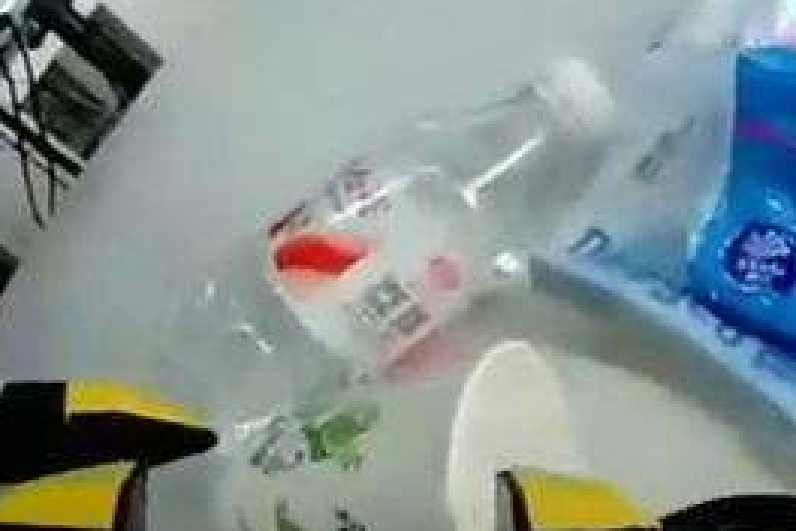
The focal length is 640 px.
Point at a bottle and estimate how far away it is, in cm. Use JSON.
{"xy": [432, 215], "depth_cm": 17.5}
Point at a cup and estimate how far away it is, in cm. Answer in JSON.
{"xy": [357, 493], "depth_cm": 12.0}
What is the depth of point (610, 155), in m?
0.182
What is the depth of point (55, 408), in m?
0.175
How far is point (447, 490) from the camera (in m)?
0.106
